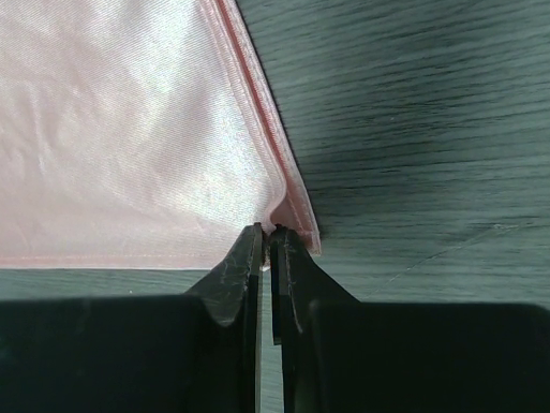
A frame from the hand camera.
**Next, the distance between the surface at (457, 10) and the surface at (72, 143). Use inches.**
6.1 in

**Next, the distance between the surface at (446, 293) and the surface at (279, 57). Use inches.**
3.6 in

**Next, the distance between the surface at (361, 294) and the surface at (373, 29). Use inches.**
3.6 in

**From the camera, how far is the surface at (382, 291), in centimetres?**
15.0 cm

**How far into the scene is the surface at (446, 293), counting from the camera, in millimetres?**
139 mm

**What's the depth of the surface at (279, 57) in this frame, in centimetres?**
11.9 cm

